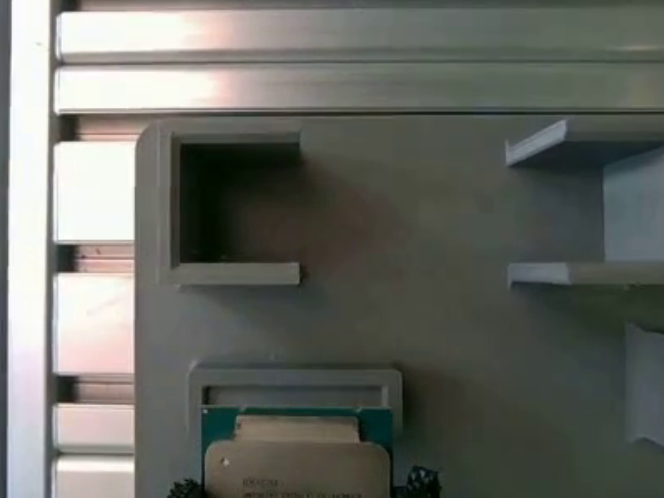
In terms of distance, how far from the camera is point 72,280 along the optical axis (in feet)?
0.629

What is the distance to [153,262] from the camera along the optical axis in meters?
0.188

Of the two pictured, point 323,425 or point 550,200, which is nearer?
point 323,425

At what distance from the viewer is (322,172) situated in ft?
0.630

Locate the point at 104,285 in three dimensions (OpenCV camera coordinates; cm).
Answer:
(-6.8, 1.1, 19.2)

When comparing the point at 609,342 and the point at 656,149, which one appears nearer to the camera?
the point at 656,149

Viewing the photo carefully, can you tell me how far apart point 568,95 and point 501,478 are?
11.3 centimetres

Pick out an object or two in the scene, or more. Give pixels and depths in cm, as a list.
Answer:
- grey fixture plate [461, 338]: 19.3 cm

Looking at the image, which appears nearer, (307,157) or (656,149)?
(656,149)

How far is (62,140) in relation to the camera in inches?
7.68

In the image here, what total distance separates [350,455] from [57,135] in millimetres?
127

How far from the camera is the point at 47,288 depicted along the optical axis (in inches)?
7.54

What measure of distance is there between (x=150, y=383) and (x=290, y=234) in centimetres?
5.9

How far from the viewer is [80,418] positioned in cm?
19.2

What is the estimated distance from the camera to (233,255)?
0.190 metres

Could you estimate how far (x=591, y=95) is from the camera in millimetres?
203

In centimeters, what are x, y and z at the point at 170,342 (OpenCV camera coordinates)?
(-4.7, 2.7, 18.7)
